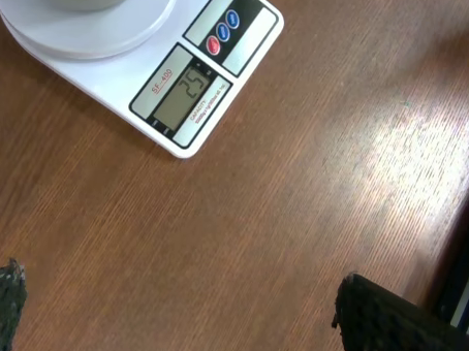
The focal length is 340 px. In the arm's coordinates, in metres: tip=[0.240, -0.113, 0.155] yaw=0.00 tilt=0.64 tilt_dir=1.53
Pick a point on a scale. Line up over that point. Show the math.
Scale: at (161, 55)
Going straight down, the gripper lands at: (178, 252)
Gap right in the picture ~ -0.015 m
Gap up in the picture ~ 0.152 m
Picture right, in the arm's axes = (cos(yaw), sin(yaw)) = (cos(0.00), sin(0.00)) = (1.000, 0.000)
Picture up, in the arm's axes = (-sin(yaw), cos(yaw)) = (0.000, 1.000)
Move = gap right * picture right + gap up * picture up = -0.015 * (1.000, 0.000) + 0.152 * (0.000, 1.000) = (-0.015, 0.152) m
Goal = tip + move = (0.240, -0.113) + (-0.015, 0.152) = (0.225, 0.039) m
Length of the move = sqrt((-0.015)**2 + 0.152**2) = 0.153 m
Already lined up (within 0.02 m)? 0.153 >= 0.02, so no
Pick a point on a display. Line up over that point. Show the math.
Display: at (191, 86)
Going straight down, the gripper lands at: (178, 252)
Gap right in the picture ~ 0.009 m
Gap up in the picture ~ 0.129 m
Picture right, in the arm's axes = (cos(yaw), sin(yaw)) = (cos(0.00), sin(0.00)) = (1.000, 0.000)
Picture up, in the arm's axes = (-sin(yaw), cos(yaw)) = (0.000, 1.000)
Move = gap right * picture right + gap up * picture up = 0.009 * (1.000, 0.000) + 0.129 * (0.000, 1.000) = (0.009, 0.129) m
Goal = tip + move = (0.240, -0.113) + (0.009, 0.129) = (0.249, 0.016) m
Length of the move = sqrt(0.009**2 + 0.129**2) = 0.129 m
Already lined up (within 0.02 m)? 0.129 >= 0.02, so no
